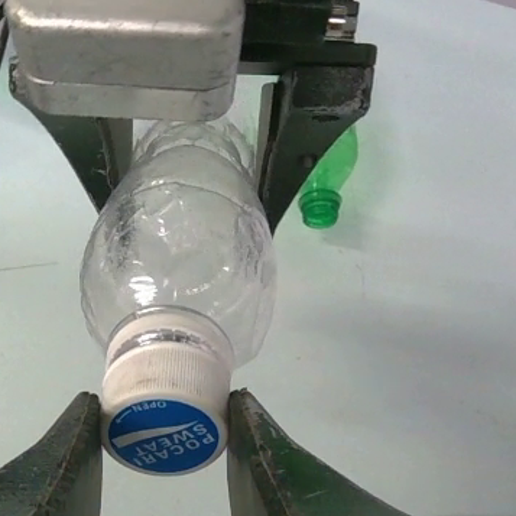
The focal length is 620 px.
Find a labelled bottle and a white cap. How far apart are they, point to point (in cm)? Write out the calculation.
Labelled bottle: at (178, 260), depth ≈ 17.1 cm
White cap: at (169, 373), depth ≈ 13.3 cm
Gap across the image ≈ 2.8 cm
Depth gap = 17.1 - 13.3 = 3.8 cm
Distance = √(gap across the image² + depth gap²) = √(2.8² + 3.8²) = 4.7 cm
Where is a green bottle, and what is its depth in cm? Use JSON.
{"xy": [327, 200], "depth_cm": 46.3}
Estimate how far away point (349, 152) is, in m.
0.473
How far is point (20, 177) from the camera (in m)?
0.460
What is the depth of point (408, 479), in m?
0.437
